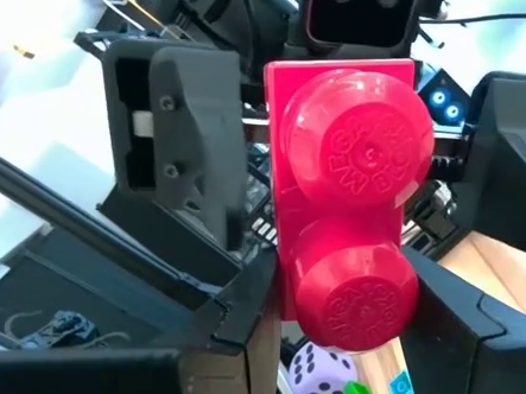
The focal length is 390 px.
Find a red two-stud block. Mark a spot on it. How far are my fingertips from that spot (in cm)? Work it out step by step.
Where the fingertips would meet: pixel (344, 269), depth: about 10.9 cm
Red two-stud block: pixel (352, 141), depth: about 8.0 cm
Forward = object depth - fingertip depth = 8.0 - 10.9 = -2.9 cm
Right of the fingertips: about -0.1 cm
Down from the fingertips: about -3.1 cm
Distance = sqrt(forward^2 + right^2 + down^2) = sqrt((-2.9)^2 + (-0.1)^2 + (-3.1)^2) = 4.2 cm
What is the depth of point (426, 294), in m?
0.078
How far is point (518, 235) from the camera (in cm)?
11.5
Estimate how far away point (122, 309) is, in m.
2.868
